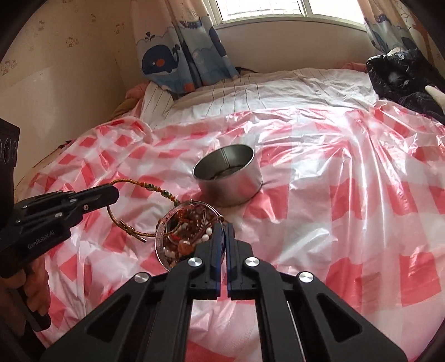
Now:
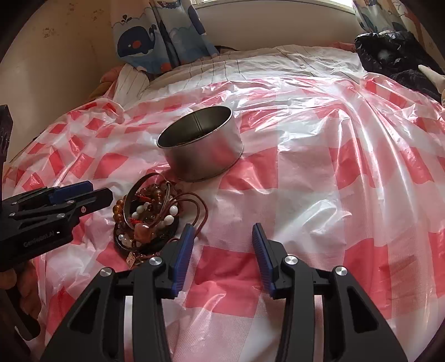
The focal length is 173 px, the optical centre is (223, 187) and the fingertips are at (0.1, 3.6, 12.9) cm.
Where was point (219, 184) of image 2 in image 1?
[243, 212]
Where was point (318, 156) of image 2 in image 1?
[320, 193]
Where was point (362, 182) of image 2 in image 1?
[349, 217]
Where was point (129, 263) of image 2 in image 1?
[171, 269]
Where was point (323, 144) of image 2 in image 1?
[325, 182]
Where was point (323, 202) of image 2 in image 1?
[319, 229]
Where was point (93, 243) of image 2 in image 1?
[135, 252]
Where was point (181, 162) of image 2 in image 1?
[212, 191]
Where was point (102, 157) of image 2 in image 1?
[138, 178]
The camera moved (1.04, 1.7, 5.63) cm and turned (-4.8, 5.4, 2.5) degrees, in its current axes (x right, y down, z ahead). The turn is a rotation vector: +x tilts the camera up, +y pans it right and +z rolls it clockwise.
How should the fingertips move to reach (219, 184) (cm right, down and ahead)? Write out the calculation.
In image 1: (243, 212)
Lens distortion: small
Corrected for the turn = (243, 212) rotated by (4.8, -5.4, -2.5) degrees = (227, 197)
Parallax in y = 197 - 184 = 13 px
Pixels from centre = 197 - 187 = 10 px
Depth = (focal length · move down - pixels from centre · move ahead) / parallax = (173 · 1.7 - 10 · 5.63) / 13 = (294.1 - 56.3) / 13 = 237.8 / 13 = 18.3 cm
Right of the camera = (x - centre x) · depth / focal length = (219 - 223) · 18.3 / 173 = -0.4 cm
Down from the camera = (y - centre y) · depth / focal length = (184 - 187) · 18.3 / 173 = -0.3 cm
Offset = (right, down, depth) - fingertips = (-0.4, -0.3, 18.3) - (0.1, 3.6, 12.9) = (-0.5, -3.9, 5.4) cm
Would the fingertips close on that exact spot? no
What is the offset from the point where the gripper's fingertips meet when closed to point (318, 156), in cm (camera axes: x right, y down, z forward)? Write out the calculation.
In image 1: (320, 193)
Lens distortion: too large to triangulate
Estimated depth ≈ 15.4 cm
Right of the camera ≈ 9.6 cm
Down from the camera ≈ -3.1 cm
Offset = (right, down, depth) - fingertips = (9.6, -3.1, 15.4) - (0.1, 3.6, 12.9) = (9.5, -6.7, 2.5) cm
Would the fingertips close on that exact spot? no
